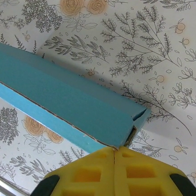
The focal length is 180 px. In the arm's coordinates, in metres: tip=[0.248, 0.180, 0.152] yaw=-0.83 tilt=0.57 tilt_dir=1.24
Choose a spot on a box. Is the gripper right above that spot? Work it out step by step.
Box: pixel (56, 101)
Spot straight below the gripper: (144, 121)
Offset right in the image: about -0.039 m
Offset up in the image: about 0.029 m
Image right, in the arm's axes = (cos(yaw), sin(yaw)) = (cos(-0.83), sin(-0.83)) = (0.675, -0.738)
Image up, in the arm's axes = (-sin(yaw), cos(yaw)) = (0.738, 0.675)
Move = offset right * image right + offset up * image up = -0.039 * (0.675, -0.738) + 0.029 * (0.738, 0.675) = (-0.005, 0.048) m
Goal = tip + move = (0.248, 0.180) + (-0.005, 0.048) = (0.243, 0.228) m
Distance to move = sqrt((-0.005)^2 + 0.048^2) = 0.048 m
Lined up (within 0.02 m)? 0.048 >= 0.02, so no
